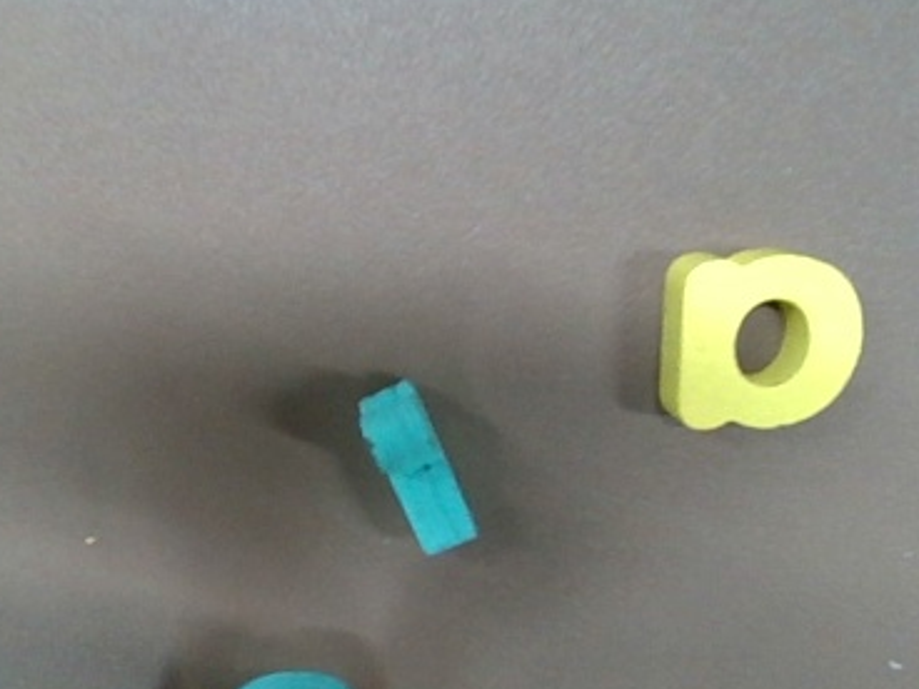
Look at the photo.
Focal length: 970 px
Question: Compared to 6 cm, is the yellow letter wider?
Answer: no

